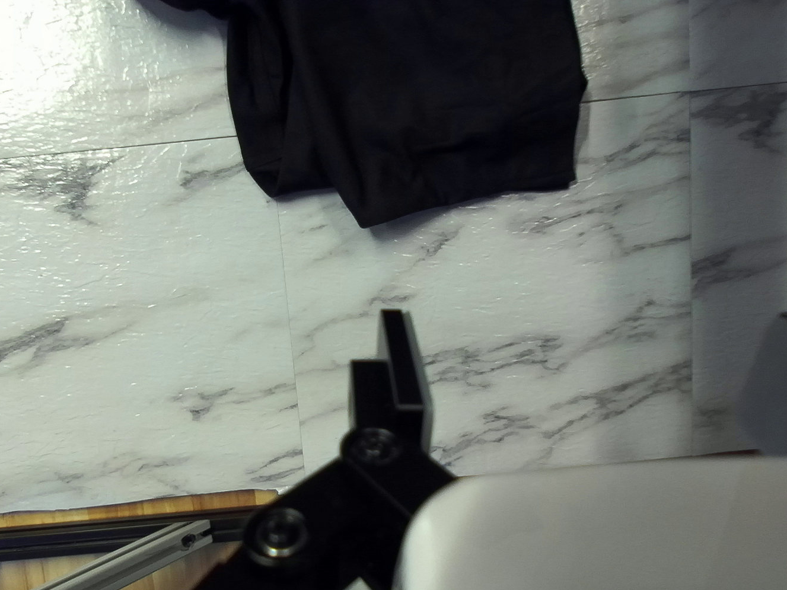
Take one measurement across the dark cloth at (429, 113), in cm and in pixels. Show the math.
Actual span: about 24.7 cm
Edge pixels: (232, 113), (577, 113)
Span in the image = 577 - 232 = 345 px
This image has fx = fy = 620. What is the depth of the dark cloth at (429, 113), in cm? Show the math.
Distance from the camera = focal length * actual span / span in the image = 620 * 24.7 / 345 = 44.4 cm
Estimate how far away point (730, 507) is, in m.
0.073
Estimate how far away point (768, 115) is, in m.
0.455
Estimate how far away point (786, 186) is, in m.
0.463
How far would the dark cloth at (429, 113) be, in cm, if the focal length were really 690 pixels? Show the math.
Distance from the camera = focal length * actual span / span in the image = 690 * 24.7 / 345 = 49.4 cm
